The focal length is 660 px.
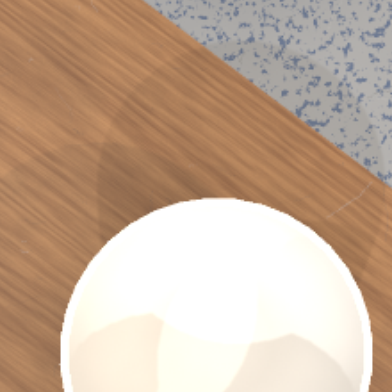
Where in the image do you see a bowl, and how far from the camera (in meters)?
(216, 353), 0.267 meters

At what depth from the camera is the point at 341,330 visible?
0.250m

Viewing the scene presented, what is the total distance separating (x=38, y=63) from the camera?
0.284 meters

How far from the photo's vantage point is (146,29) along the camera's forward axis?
28.3 cm

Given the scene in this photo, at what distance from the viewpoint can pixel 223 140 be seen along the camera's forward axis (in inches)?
10.93

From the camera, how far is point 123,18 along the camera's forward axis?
11.17 inches

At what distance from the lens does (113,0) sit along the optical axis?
11.20 inches
